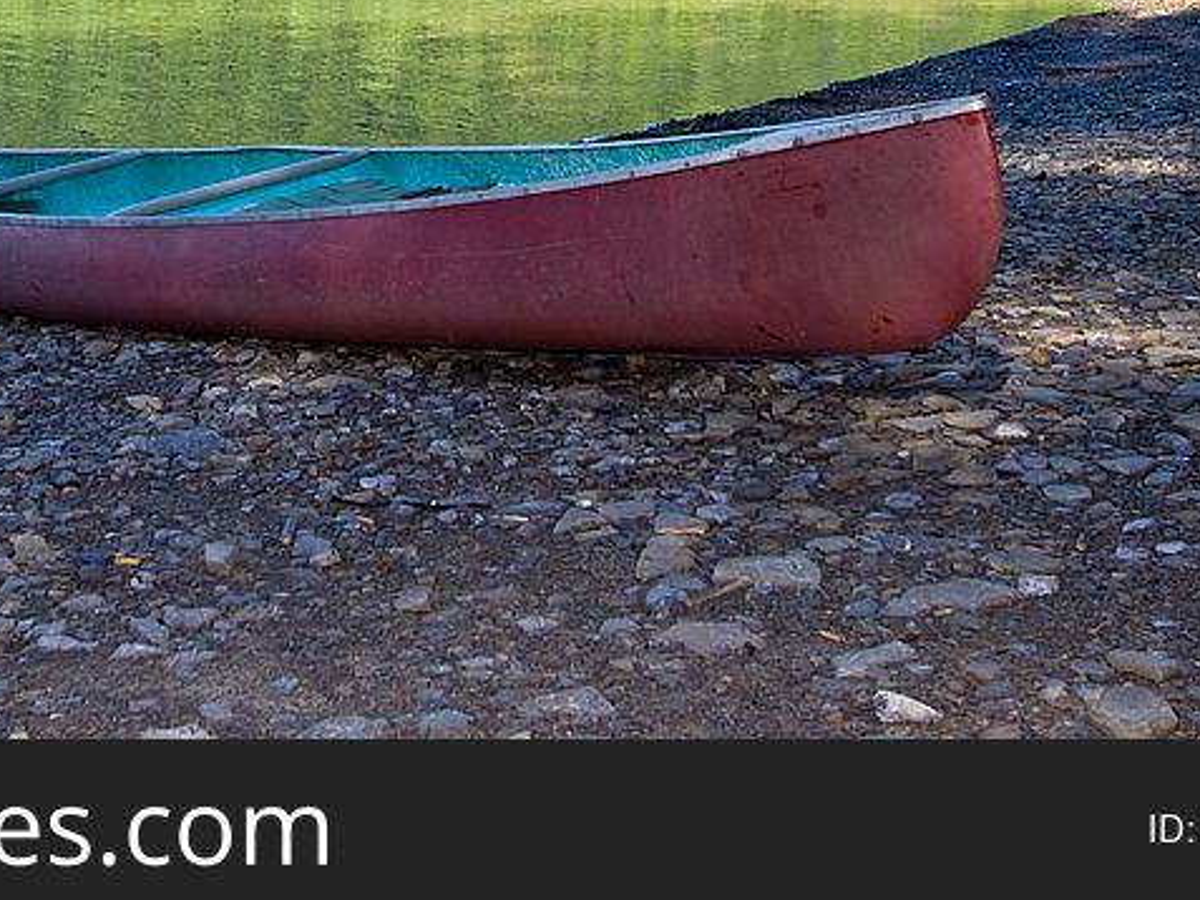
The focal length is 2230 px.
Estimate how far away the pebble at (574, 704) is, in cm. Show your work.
Edges: (520, 707), (615, 707)
Physical size ≈ 27.5 cm
Size in the image = 615 − 520 = 95 px
Depth = focal length × physical size / size in the image = 2230 × 27.5 / 95 = 645.5 cm
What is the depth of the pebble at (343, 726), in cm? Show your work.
Edges: (304, 729), (386, 728)
Physical size ≈ 23.5 cm
Size in the image = √((386 − 304)² + (729 − 728)²) = 82 px
Depth = focal length × physical size / size in the image = 2230 × 23.5 / 82 = 639.1 cm
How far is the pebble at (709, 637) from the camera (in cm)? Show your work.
Edges: (655, 636), (762, 641)
Physical size ≈ 33.1 cm
Size in the image = √((762 − 655)² + (641 − 636)²) = 107 px
Depth = focal length × physical size / size in the image = 2230 × 33.1 / 107 = 689.8 cm
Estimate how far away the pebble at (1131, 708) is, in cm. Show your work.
Edges: (1084, 712), (1176, 712)
Physical size ≈ 25.2 cm
Size in the image = 1176 − 1084 = 92 px
Depth = focal length × physical size / size in the image = 2230 × 25.2 / 92 = 610.8 cm
